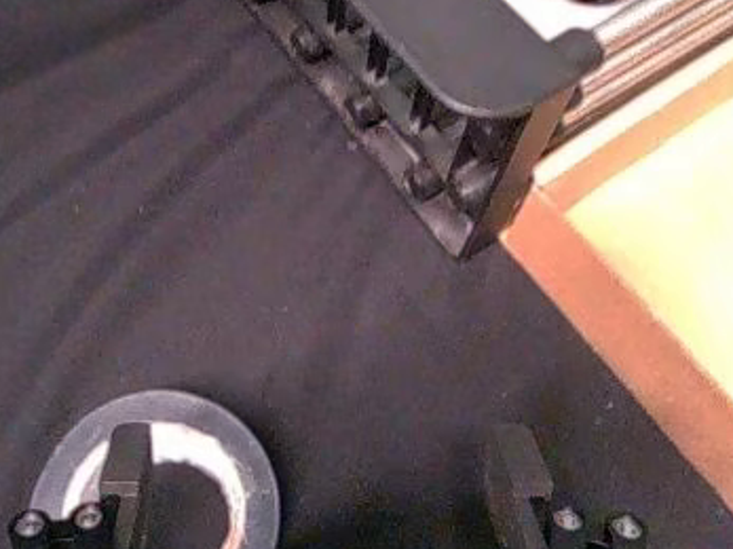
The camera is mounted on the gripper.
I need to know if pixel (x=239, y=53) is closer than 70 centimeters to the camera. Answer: Yes
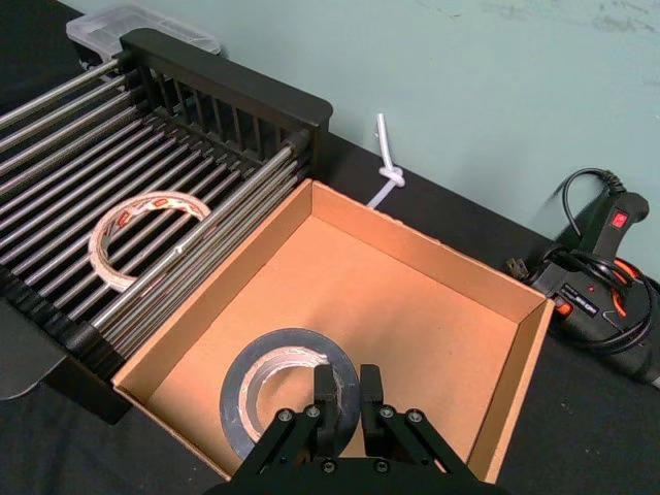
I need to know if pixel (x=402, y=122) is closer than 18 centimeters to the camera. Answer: No
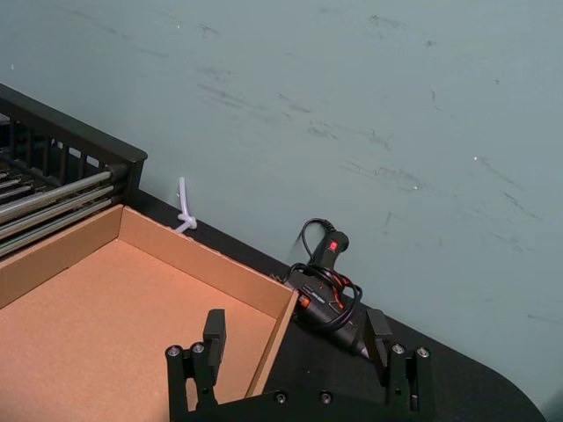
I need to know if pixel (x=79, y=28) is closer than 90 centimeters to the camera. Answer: Yes
